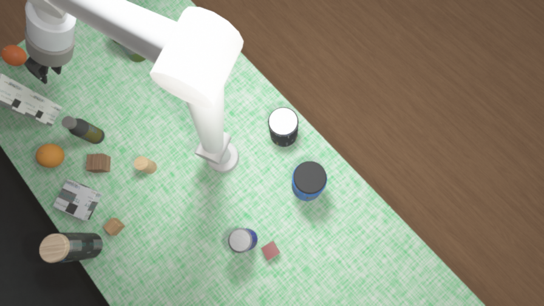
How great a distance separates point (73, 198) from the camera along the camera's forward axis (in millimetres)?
872

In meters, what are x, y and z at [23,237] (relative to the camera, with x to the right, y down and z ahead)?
(-0.659, 0.224, 0.893)

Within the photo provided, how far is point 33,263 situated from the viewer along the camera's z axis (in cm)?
85.3

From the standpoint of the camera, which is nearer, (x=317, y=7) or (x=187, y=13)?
(x=187, y=13)

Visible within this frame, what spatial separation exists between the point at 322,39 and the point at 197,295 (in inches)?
56.21

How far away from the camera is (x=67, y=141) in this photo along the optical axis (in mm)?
941

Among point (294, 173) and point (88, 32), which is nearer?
point (294, 173)

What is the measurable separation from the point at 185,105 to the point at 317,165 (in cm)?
43.3

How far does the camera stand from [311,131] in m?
0.912

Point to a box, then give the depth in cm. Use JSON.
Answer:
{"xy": [78, 200], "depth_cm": 87.1}

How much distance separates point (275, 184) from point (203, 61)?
0.621 meters

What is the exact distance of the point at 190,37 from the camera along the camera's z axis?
28.8 cm

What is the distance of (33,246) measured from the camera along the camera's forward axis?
0.900 metres

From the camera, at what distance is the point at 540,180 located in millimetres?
1564

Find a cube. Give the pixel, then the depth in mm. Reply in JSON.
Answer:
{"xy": [113, 226], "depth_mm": 847}

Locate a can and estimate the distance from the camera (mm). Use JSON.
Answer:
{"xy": [283, 126], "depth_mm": 804}

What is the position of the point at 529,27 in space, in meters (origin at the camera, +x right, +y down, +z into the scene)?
(1.331, -0.652, 1.746)

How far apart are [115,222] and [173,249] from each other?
0.525 feet

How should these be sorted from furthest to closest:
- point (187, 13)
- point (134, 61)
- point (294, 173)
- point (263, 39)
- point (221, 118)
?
point (263, 39) → point (134, 61) → point (294, 173) → point (221, 118) → point (187, 13)

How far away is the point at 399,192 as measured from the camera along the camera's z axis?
5.198 ft
